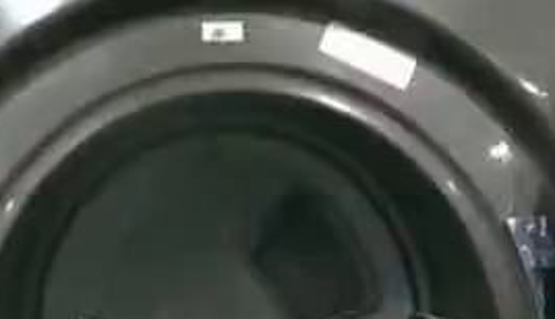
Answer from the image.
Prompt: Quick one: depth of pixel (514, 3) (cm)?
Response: 22.4 centimetres

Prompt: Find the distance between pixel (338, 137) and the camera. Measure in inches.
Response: 8.8 inches

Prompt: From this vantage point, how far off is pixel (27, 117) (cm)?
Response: 21.3 centimetres

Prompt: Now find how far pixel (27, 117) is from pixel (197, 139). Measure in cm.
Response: 5.6 centimetres

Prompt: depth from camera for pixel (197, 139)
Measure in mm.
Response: 232 millimetres

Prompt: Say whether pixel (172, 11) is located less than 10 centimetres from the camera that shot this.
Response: no

